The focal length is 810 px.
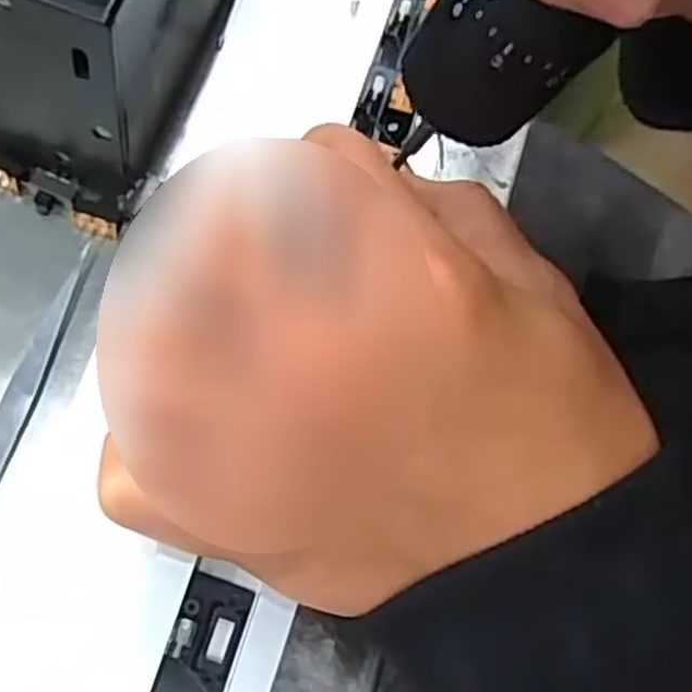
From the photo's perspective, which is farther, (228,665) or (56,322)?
(56,322)

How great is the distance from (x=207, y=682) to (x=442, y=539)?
0.069m

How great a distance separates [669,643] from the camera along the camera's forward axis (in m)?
0.169

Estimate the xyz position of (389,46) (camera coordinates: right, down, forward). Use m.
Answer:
(0.012, -0.095, 0.278)

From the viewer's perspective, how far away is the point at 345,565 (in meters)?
0.187

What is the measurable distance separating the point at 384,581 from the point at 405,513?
0.80 inches

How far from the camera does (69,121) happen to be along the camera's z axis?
26.1cm

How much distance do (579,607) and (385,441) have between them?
5.2cm

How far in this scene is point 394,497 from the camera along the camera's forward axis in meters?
0.178

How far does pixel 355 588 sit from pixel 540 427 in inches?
2.25

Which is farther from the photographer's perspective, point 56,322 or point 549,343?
point 56,322

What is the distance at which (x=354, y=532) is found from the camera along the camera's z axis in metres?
0.183

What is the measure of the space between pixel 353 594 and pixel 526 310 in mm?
76

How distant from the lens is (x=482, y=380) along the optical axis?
6.65 inches

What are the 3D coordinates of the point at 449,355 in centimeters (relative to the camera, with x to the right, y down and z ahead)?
(2.0, 0.3, 16.7)

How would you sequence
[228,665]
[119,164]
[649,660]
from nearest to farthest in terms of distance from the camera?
[649,660]
[228,665]
[119,164]

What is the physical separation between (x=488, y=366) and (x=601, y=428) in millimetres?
30

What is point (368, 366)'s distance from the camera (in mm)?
168

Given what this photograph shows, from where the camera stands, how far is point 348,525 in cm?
18.2

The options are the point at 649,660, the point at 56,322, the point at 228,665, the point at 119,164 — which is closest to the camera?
the point at 649,660

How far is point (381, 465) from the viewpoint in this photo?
17.6 cm

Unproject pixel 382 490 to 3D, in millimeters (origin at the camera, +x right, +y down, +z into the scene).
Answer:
(8, 32, 178)

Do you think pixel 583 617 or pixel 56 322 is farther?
pixel 56 322
